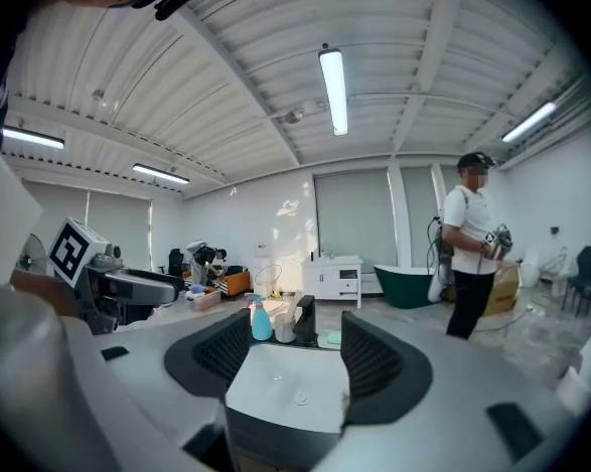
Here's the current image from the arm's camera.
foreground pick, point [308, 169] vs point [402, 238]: Point [402, 238].
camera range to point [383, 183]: 2.71 metres.
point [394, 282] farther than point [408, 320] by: 0.37 metres.
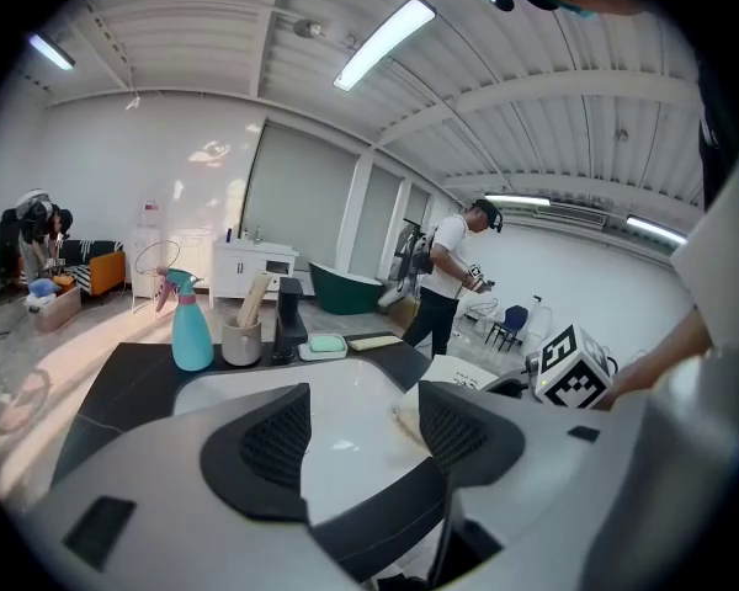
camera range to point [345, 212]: 2.86 metres.
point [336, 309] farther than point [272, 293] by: 0.44 metres.
